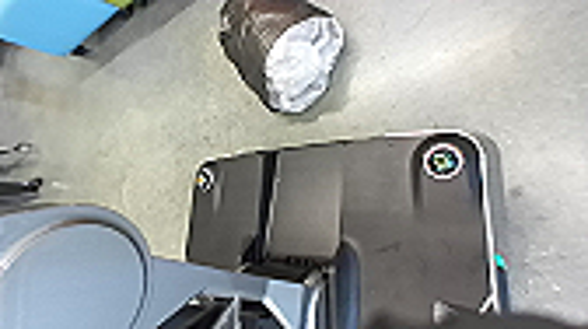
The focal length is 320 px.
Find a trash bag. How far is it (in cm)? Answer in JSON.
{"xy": [281, 36], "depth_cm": 77.7}
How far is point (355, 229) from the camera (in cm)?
54.1
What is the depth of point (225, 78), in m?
1.159
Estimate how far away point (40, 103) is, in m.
2.102
